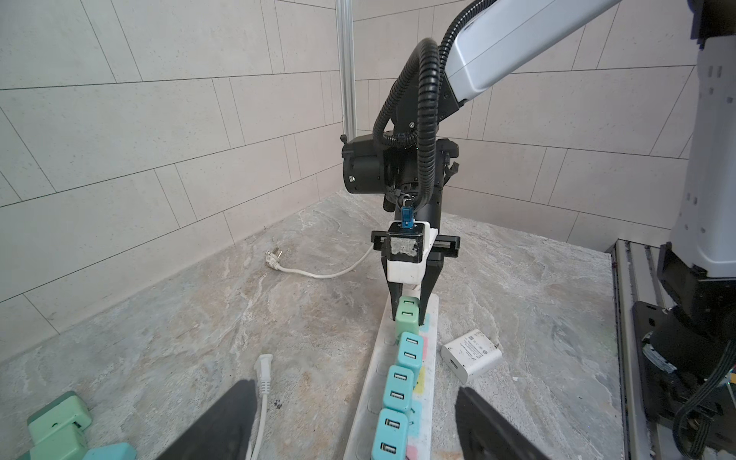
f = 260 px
I'm trying to figure out if the mint green plug at (407, 319) or pixel (99, 183) is closer to the camera. Which?
A) pixel (99, 183)
B) the mint green plug at (407, 319)
Answer: B
Would pixel (291, 427) be farther from the viewpoint than pixel (309, 276)?
A) No
B) Yes
Answer: A
What's the straight distance from the mint green plug at (407, 319) over to pixel (523, 388)?
A) 16.2 cm
B) 11.4 cm
Answer: A
Compare pixel (99, 142) with pixel (608, 420): which one is closer to the camera?
A) pixel (608, 420)
B) pixel (99, 142)
Answer: A
Under 56 cm from the camera, pixel (427, 356)?
A) Yes
B) No
Answer: A
From the camera, how far is pixel (523, 388)?
A) 31.1 cm
B) 14.3 cm
C) 6.6 cm
Answer: A
